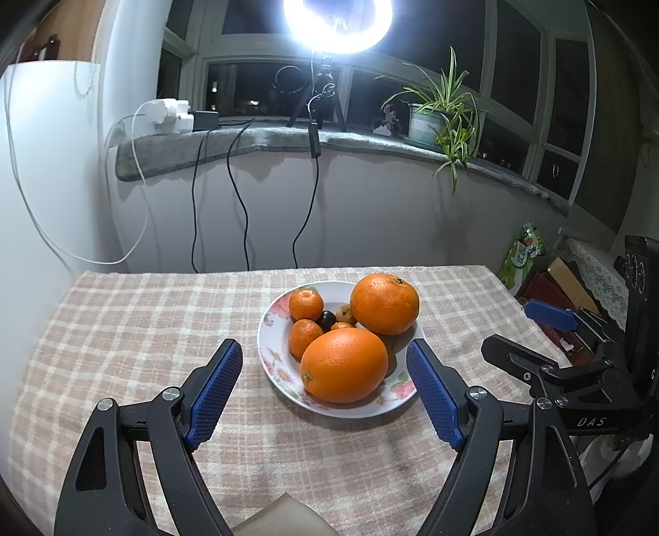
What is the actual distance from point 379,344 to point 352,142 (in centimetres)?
40.1

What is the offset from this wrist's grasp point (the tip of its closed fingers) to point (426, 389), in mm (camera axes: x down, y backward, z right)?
(11, 43, 41)

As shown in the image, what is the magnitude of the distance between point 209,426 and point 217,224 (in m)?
0.488

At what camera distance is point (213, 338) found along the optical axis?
0.260 meters

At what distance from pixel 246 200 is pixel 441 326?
1.377ft

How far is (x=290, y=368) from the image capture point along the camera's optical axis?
0.225m

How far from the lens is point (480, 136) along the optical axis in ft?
3.877

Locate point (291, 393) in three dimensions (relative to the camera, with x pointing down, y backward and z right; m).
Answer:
(0.098, -0.190, -0.027)

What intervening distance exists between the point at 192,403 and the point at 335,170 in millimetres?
487

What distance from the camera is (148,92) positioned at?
1.412 feet

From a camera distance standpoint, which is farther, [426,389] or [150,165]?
[150,165]

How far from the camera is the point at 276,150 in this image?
1.387 feet

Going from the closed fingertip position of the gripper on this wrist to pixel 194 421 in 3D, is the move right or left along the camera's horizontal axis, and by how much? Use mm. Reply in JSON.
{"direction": "left", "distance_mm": 41}

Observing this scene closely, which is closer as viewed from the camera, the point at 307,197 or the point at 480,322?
the point at 480,322

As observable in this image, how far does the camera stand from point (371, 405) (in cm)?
19.3

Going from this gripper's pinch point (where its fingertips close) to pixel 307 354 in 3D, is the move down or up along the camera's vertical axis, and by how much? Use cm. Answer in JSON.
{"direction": "down", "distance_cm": 2.7}

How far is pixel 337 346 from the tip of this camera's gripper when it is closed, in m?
0.059

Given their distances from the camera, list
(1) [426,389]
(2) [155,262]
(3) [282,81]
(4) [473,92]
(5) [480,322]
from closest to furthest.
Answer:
(1) [426,389] < (5) [480,322] < (2) [155,262] < (3) [282,81] < (4) [473,92]

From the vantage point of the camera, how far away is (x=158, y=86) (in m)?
0.590

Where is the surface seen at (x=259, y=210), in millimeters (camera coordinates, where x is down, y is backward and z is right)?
(-130, -498, -133)

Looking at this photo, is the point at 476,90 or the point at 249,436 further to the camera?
the point at 476,90

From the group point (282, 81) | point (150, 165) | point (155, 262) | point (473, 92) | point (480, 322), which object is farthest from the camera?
point (473, 92)

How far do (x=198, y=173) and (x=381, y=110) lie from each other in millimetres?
998

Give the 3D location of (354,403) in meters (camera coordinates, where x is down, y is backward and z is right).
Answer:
(0.111, -0.195, 0.025)

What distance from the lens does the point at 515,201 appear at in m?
0.611

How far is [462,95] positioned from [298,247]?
1.881 feet

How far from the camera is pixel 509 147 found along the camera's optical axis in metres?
1.257
